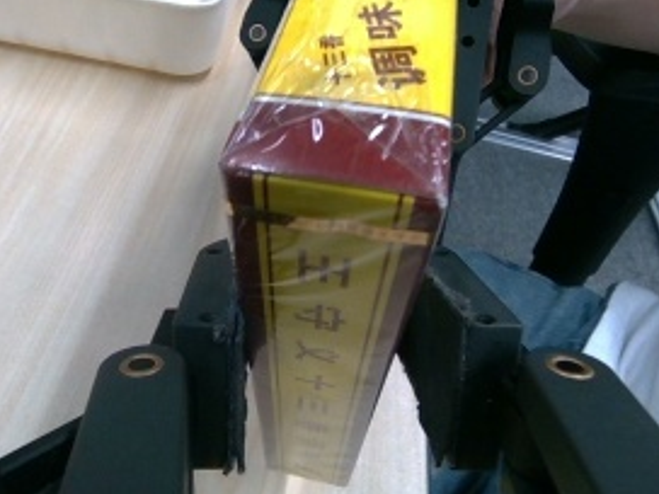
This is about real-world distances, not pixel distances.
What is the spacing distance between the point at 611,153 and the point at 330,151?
43.1cm

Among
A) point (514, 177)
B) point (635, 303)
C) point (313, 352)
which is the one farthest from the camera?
point (514, 177)

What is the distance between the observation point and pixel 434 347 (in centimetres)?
8.7

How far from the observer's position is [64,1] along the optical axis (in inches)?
10.07

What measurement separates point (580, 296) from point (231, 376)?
378mm

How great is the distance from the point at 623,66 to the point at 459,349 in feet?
1.146

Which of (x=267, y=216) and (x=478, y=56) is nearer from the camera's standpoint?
(x=267, y=216)

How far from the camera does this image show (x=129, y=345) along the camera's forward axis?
0.644 ft

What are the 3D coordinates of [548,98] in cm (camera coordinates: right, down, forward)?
(66.1, -45.4, 167.0)

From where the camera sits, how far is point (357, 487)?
7.30 inches

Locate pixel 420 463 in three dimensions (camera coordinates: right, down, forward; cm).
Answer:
(3.3, 7.9, 19.6)

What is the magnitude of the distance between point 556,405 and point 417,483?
0.142m

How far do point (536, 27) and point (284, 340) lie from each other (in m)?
0.114

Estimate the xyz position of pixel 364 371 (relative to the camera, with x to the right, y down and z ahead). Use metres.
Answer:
(0.006, 0.021, 0.089)

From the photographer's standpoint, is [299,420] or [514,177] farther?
[514,177]

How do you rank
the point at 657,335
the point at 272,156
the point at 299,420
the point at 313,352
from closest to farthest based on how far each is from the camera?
the point at 272,156 < the point at 313,352 < the point at 299,420 < the point at 657,335

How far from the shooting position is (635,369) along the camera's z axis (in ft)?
1.103

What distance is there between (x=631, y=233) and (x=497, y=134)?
1.334 feet

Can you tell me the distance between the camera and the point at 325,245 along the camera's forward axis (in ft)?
0.219

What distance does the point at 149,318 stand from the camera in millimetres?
205

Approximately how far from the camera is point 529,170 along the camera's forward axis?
1.401 metres

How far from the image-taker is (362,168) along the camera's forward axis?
0.197 feet
